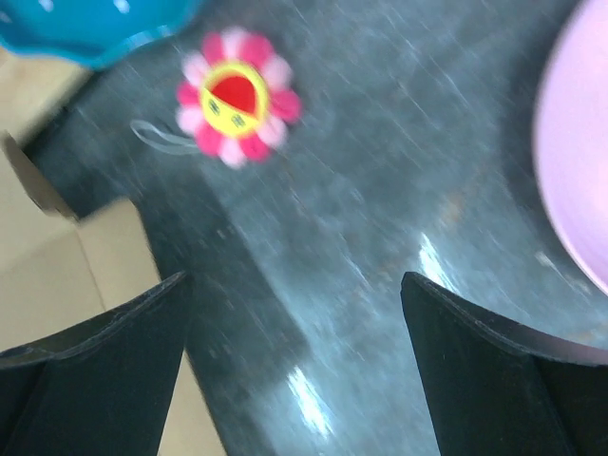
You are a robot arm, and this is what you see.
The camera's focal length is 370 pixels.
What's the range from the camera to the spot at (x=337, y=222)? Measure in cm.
21.7
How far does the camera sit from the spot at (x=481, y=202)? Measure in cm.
20.4
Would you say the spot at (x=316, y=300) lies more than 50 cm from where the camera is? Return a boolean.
false
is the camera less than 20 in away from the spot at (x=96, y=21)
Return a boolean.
true
